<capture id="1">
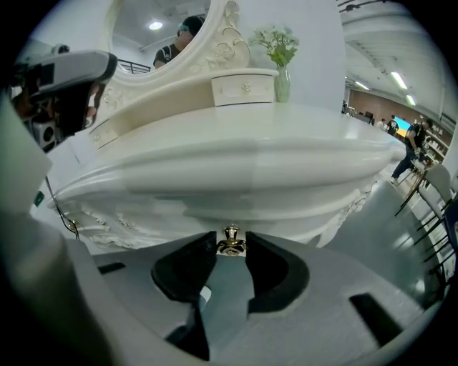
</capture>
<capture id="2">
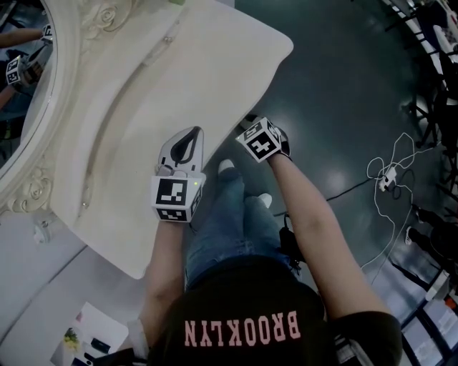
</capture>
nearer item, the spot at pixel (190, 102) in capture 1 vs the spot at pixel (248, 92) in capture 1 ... the spot at pixel (248, 92) in capture 1
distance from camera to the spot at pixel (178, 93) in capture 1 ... 9 inches
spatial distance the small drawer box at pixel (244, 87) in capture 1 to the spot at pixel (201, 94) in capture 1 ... 5 inches
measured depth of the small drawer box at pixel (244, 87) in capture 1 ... 9 inches
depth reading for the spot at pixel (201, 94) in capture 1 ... 10 inches
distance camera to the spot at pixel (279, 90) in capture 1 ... 11 inches
